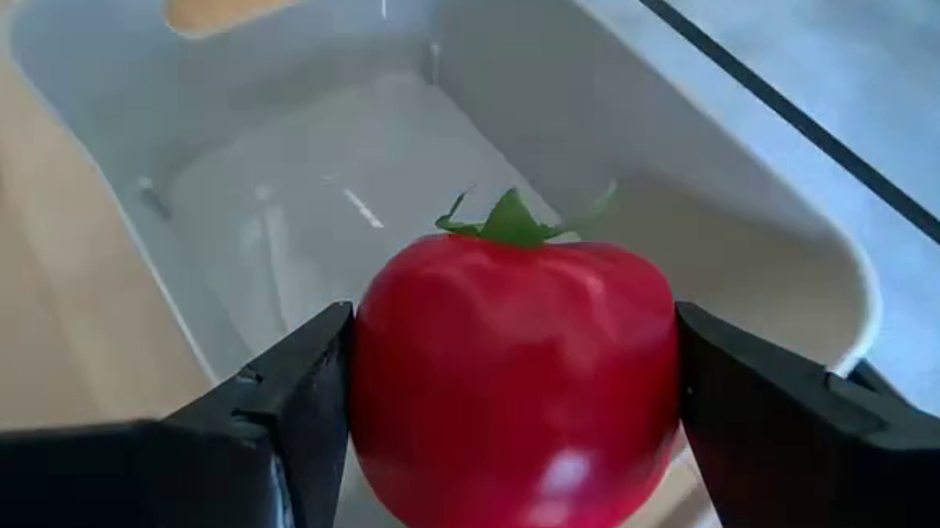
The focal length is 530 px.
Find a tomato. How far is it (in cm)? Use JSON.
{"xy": [516, 398], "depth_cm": 7.8}
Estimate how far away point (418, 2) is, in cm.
19.8
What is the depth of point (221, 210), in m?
0.188
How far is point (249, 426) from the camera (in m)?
0.061
